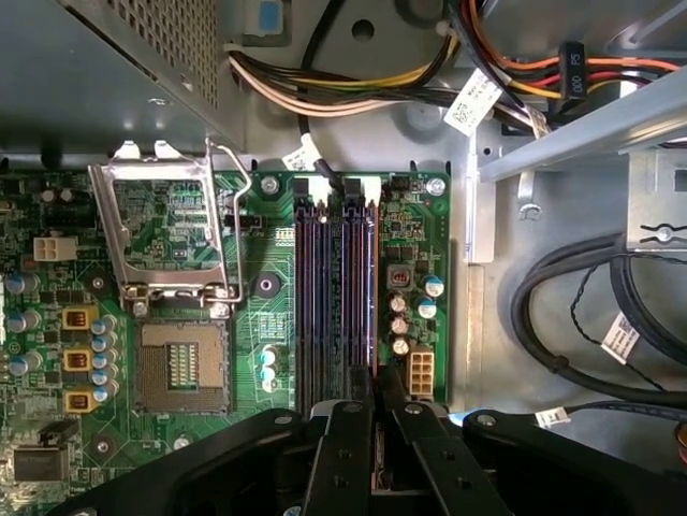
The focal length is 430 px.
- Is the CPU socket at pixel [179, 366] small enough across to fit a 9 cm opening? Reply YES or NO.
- YES
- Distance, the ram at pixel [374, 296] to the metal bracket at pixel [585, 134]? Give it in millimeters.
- Approximately 95 mm
